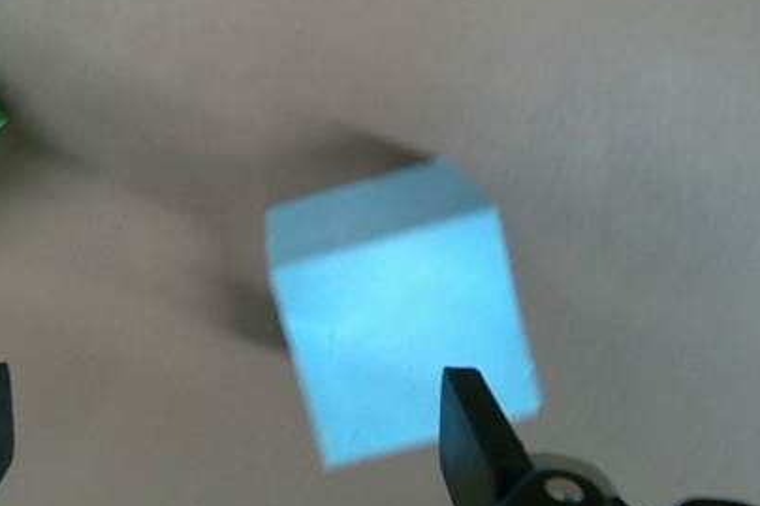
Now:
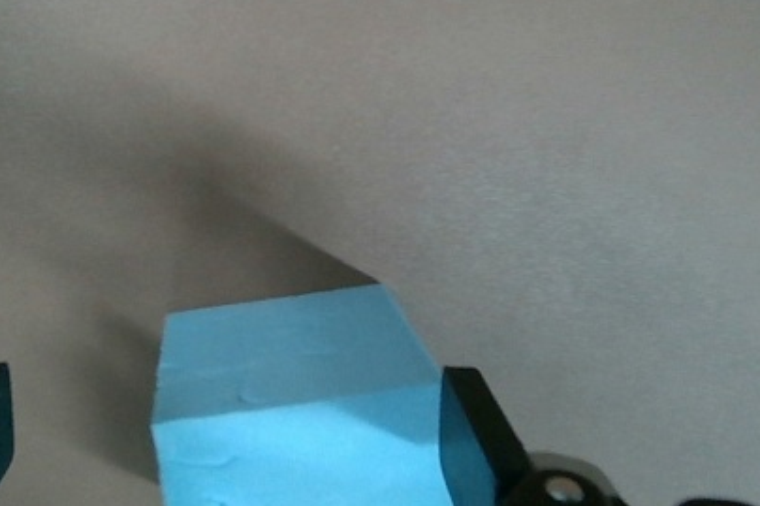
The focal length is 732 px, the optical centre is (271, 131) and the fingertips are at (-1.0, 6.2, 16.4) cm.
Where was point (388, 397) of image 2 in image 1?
[451, 229]
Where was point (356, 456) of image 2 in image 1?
[432, 278]
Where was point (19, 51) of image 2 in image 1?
[116, 13]
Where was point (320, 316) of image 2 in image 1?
[391, 191]
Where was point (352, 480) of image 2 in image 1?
[432, 296]
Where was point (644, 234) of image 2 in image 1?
[668, 102]
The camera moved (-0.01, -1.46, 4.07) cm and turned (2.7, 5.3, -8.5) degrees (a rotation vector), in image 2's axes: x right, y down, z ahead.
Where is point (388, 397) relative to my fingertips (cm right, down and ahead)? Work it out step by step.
Match in image 1: (451, 229)
Lens distortion: small
Without the rotation = (451, 229) rotated by (-2.7, -5.3, 8.5) degrees = (363, 283)
Disparity in y = 283 − 397 = -114 px
Pixels from centre = 283 − 131 = 152 px
Depth = (focal length × move down − pixels from centre × move ahead) / disparity = (732 × (-1.46) − 152 × 4.07) / (-114) = (-1068.72 − 618.64) / (-114) = -1687.36 / (-114) = 14.8 cm
Right of the camera = (x − centre x) × depth / focal length = (388 − 271) × 14.8 / 732 = 2.4 cm
Down from the camera = (y − centre y) × depth / focal length = (397 − 131) × 14.8 / 732 = 5.4 cm
Offset = (right, down, depth) − fingertips = (2.4, 5.4, 14.8) − (-1.0, 6.2, 16.4) = (3.4, -0.8, -1.6) cm
If I closed now, would that point be between the fingertips? maybe
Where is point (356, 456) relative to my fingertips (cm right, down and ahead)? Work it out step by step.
Match in image 1: (432, 278)
Lens distortion: small
Without the rotation = (432, 278) rotated by (-2.7, -5.3, 8.5) degrees = (338, 329)
Disparity in y = 329 − 456 = -127 px
Pixels from centre = 329 − 131 = 198 px
Depth = (focal length × move down − pixels from centre × move ahead) / disparity = (732 × (-1.46) − 198 × 4.07) / (-127) = (-1068.72 − 805.86) / (-127) = -1874.58 / (-127) = 14.8 cm
Right of the camera = (x − centre x) × depth / focal length = (356 − 271) × 14.8 / 732 = 1.7 cm
Down from the camera = (y − centre y) × depth / focal length = (456 − 131) × 14.8 / 732 = 6.6 cm
Offset = (right, down, depth) − fingertips = (1.7, 6.6, 14.8) − (-1.0, 6.2, 16.4) = (2.7, 0.4, -1.6) cm
If I closed now, would that point be between the fingertips? maybe
